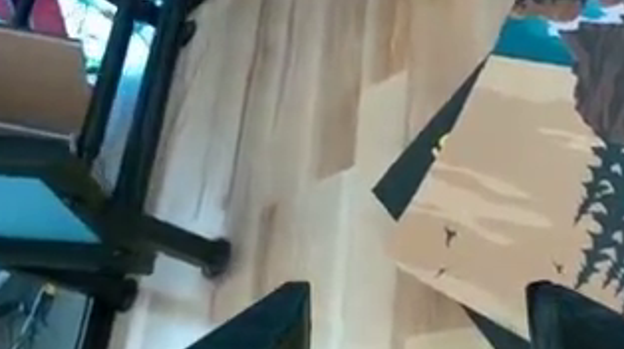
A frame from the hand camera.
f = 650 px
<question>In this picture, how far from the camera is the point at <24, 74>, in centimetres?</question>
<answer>35.6</answer>
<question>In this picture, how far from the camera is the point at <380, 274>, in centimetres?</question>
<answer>33.5</answer>
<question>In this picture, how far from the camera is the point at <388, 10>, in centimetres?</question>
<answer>43.0</answer>
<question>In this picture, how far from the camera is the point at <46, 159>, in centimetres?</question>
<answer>34.3</answer>
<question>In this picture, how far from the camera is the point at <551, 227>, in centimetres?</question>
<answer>23.8</answer>
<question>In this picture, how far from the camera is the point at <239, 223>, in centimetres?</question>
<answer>46.0</answer>
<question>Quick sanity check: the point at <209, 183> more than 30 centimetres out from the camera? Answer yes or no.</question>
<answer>Yes</answer>
